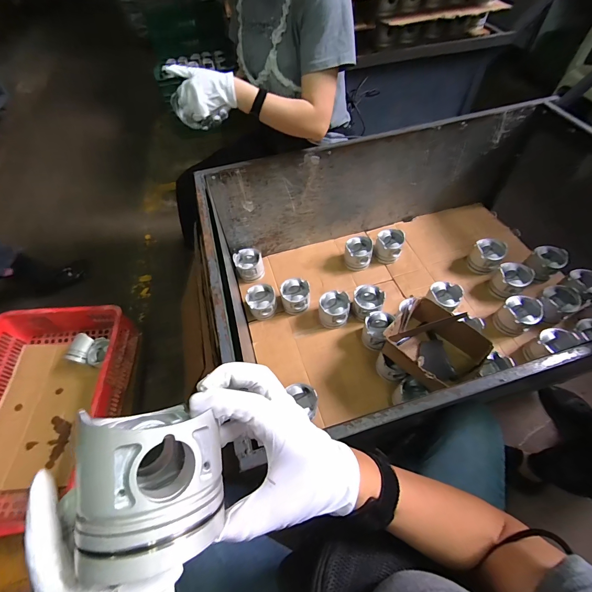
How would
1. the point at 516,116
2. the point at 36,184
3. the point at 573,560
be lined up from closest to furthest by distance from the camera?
1. the point at 573,560
2. the point at 516,116
3. the point at 36,184

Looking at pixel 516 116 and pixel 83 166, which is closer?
pixel 516 116

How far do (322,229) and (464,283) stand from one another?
50.0cm

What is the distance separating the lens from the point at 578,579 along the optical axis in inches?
8.32

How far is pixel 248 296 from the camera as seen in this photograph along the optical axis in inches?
38.12

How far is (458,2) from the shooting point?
115.5 cm

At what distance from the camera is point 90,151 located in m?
2.235

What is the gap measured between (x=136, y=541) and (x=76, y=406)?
3.458 feet

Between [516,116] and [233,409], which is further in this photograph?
[516,116]

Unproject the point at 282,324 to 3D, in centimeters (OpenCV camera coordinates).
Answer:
(-4.3, 8.7, 96.3)

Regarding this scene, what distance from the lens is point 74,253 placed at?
4.658 feet

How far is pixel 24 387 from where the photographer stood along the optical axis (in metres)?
1.037

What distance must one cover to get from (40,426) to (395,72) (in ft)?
6.184

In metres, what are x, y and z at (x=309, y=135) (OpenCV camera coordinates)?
(0.036, -0.416, 0.798)

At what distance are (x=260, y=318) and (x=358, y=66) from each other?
3.714 ft

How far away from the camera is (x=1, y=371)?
3.324 ft

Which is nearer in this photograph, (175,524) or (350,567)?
(175,524)

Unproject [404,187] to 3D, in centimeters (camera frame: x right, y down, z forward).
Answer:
(37.2, -37.4, 106.1)

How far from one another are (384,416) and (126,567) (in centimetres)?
36.0

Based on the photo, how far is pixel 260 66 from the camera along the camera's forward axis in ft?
2.758

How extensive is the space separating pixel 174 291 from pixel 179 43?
158.7 centimetres

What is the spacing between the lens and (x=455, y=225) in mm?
1106

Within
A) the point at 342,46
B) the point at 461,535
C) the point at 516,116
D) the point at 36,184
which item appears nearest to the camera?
the point at 461,535
